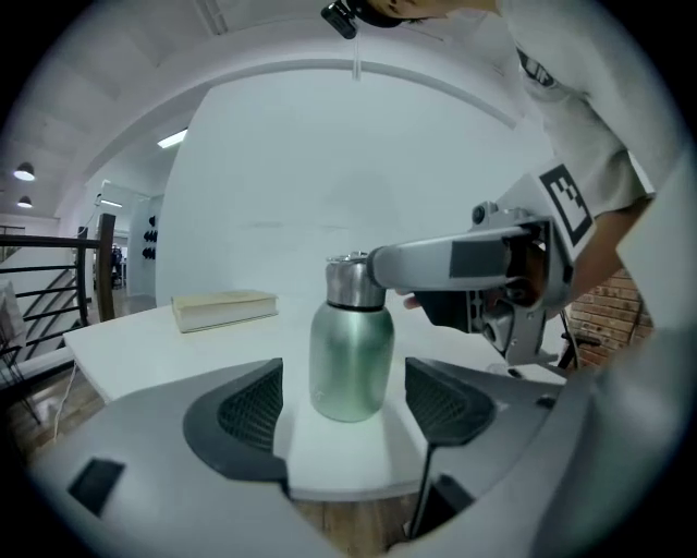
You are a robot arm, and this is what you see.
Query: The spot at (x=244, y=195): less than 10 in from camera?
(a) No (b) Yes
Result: a
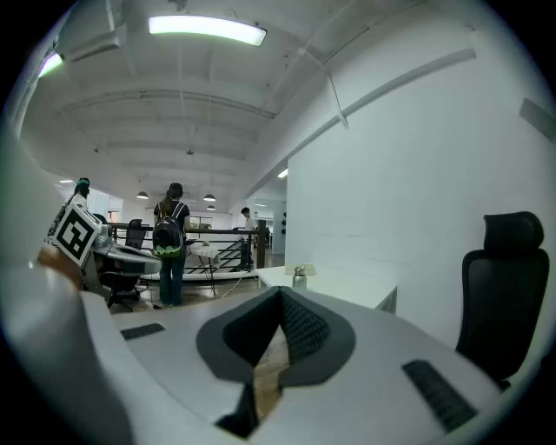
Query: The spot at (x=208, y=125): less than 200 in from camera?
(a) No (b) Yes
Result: b
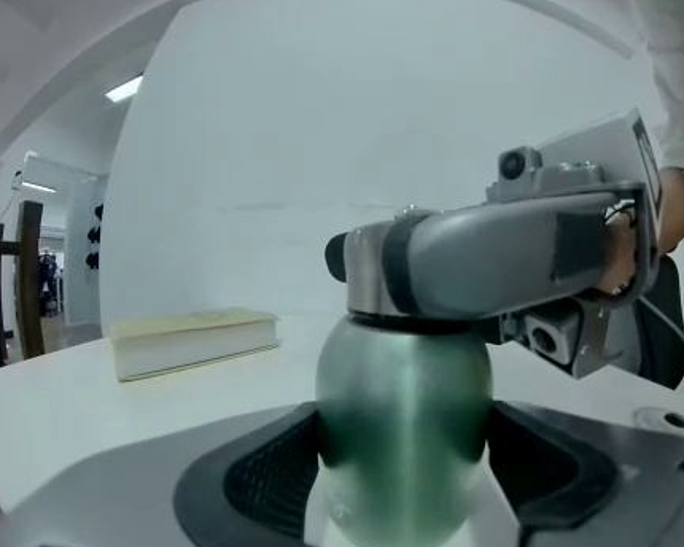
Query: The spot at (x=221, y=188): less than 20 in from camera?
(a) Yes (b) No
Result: b
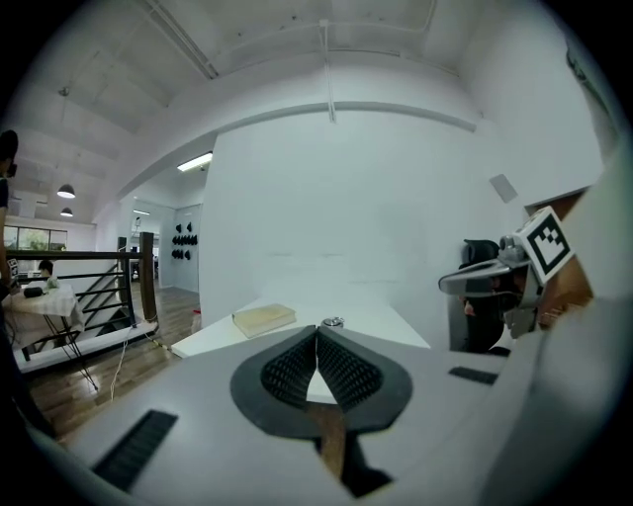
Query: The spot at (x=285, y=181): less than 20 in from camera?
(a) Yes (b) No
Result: b
